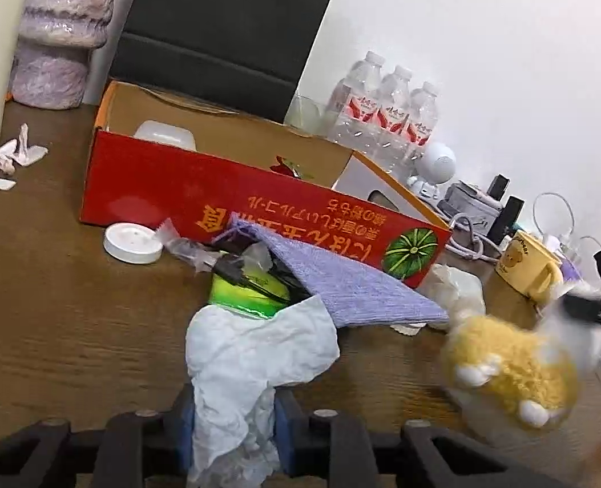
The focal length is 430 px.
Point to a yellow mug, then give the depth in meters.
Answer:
(525, 261), 0.610 meters

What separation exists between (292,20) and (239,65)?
100 millimetres

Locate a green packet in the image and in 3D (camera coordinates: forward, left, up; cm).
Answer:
(245, 295), at (25.0, 3.2, -3.1)

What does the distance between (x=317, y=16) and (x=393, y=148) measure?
0.298m

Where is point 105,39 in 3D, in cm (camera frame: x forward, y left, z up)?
(50.0, 25.6, 29.4)

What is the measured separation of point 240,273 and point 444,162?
628 millimetres

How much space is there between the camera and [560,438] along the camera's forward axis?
0.978 ft

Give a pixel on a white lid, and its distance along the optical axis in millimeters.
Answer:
(132, 242), 268 millimeters

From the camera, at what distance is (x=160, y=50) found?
50.9 centimetres

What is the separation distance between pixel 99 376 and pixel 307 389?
114 millimetres

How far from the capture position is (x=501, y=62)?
0.771 metres

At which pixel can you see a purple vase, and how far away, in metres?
(63, 21), 0.434 metres

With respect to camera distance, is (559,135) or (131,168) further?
(559,135)

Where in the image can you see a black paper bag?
(228, 10)

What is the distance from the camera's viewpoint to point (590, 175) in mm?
993

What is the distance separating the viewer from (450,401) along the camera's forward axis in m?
0.278

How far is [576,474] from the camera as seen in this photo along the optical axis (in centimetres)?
26.2

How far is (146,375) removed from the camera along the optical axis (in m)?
0.189

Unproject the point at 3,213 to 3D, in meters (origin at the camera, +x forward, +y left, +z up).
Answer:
(0.251, 0.209, 0.028)

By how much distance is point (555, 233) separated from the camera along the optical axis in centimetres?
104.3

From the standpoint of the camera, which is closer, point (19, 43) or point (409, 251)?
point (409, 251)

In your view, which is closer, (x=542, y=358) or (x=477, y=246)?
(x=542, y=358)

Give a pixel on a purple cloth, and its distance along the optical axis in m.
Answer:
(331, 278), 0.250 m
